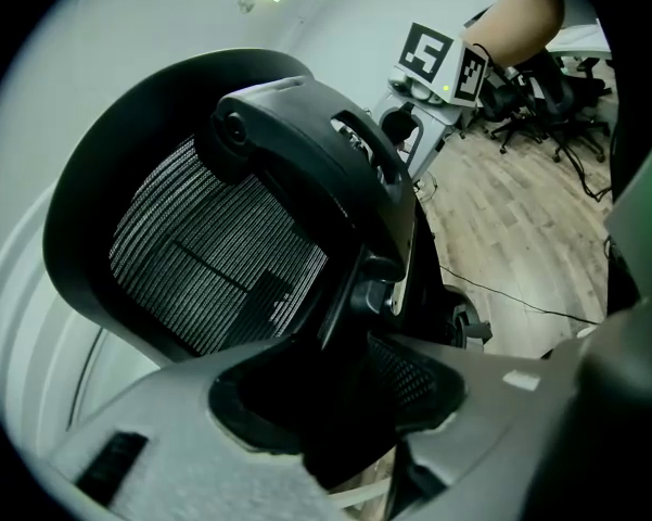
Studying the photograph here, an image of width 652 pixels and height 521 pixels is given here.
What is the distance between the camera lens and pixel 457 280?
91.0 centimetres

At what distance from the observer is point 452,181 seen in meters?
1.37

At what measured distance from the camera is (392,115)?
0.545ft

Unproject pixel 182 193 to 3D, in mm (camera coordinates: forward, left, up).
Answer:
(938, 1067, 491)

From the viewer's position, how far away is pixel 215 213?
1.19 metres

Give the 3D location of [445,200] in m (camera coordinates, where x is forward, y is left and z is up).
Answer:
(1.351, -1.183, 0.595)

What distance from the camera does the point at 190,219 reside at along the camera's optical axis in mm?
1059

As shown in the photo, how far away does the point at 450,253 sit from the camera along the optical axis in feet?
3.44

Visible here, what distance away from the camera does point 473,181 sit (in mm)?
1121

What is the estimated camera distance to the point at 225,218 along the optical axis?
121.8cm

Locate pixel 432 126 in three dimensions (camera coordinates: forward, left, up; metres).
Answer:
(0.131, -0.118, 0.149)

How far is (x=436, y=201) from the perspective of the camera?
1451 millimetres
